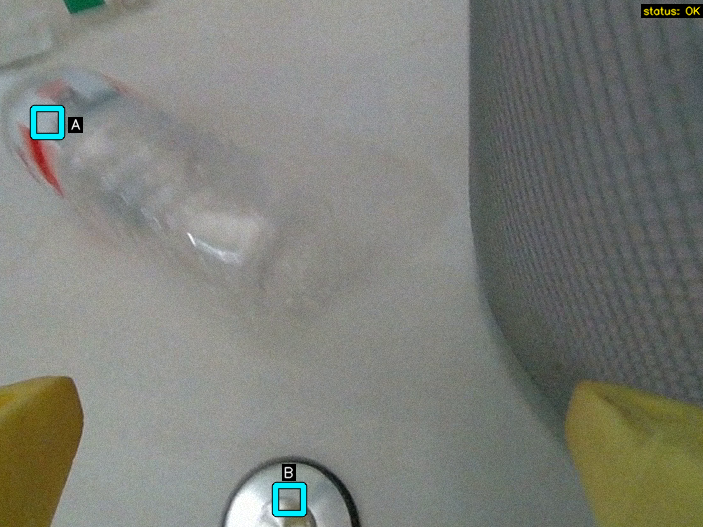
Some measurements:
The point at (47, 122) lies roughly 19.2 centimeters from the fingertips.
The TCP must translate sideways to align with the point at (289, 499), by 1.1 centimeters left.
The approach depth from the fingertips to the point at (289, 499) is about 3.9 centimeters.
